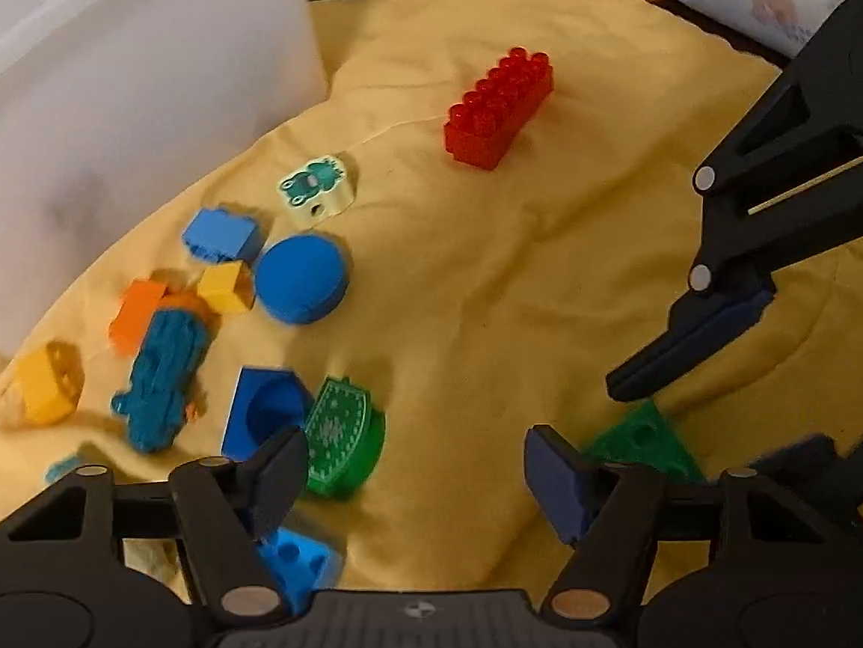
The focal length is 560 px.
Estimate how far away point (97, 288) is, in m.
0.23
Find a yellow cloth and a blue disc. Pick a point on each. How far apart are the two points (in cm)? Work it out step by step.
Yellow cloth: pixel (490, 307), depth ≈ 20.6 cm
Blue disc: pixel (300, 276), depth ≈ 21.8 cm
Gap in the image plane ≈ 7.4 cm
Depth gap = 21.8 − 20.6 = 1.2 cm
Straight-line distance = √(gap in the image plane² + depth gap²) = √(7.4² + 1.2²) = 7.5 cm
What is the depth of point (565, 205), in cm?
22.5
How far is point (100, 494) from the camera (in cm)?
8.0
